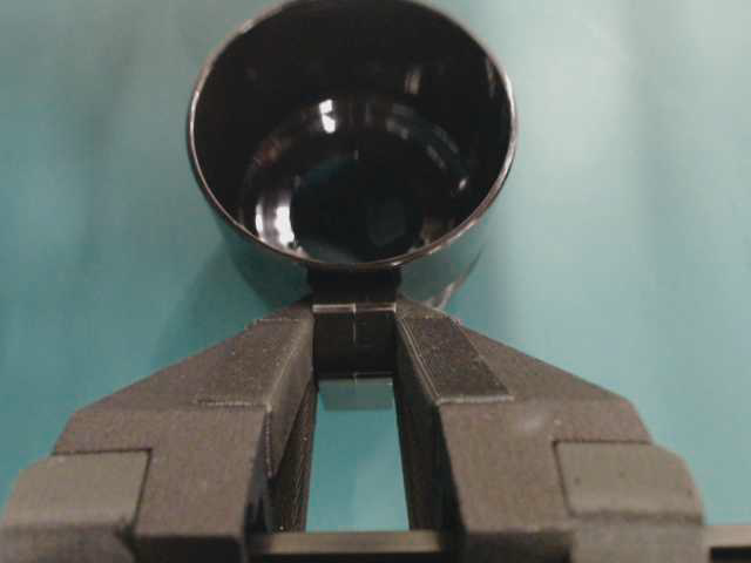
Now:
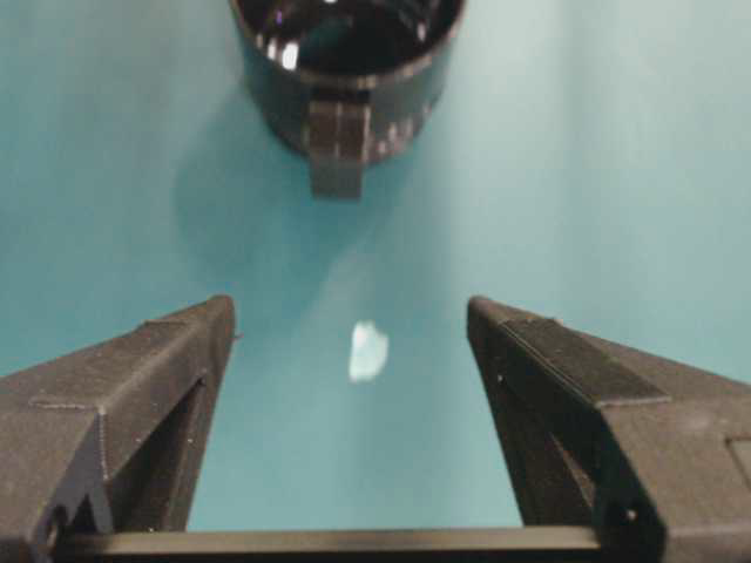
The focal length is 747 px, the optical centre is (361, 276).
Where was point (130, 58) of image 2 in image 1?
[90, 202]
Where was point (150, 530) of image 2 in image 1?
on the gripper
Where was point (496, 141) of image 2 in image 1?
[567, 273]
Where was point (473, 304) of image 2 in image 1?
moved
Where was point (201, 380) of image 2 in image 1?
on the gripper
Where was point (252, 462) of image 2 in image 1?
out of view
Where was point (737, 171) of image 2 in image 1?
out of view
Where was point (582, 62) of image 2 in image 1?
[669, 157]
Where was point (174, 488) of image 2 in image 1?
on the gripper
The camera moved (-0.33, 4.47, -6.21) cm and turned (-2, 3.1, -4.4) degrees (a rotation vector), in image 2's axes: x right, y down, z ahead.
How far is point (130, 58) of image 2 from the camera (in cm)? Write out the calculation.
In image 1: (90, 202)
Lens distortion: small
With the camera's turn undone = (90, 202) rotated by (2, -3.1, 4.4) degrees = (50, 151)
Parallax in y = 151 − 58 = 93 px
Pixels from centre = 151 − 276 = -125 px
Depth = (focal length × move down − pixels from centre × move ahead) / parallax = (747 × 4.47 − (-125) × (-6.21)) / 93 = (3339.09 − 776.25) / 93 = 2562.84 / 93 = 27.6 cm
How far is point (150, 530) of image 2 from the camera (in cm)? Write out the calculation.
In image 1: it moves with the camera, so can't triangulate
Depth by eye ≈ 11.9 cm
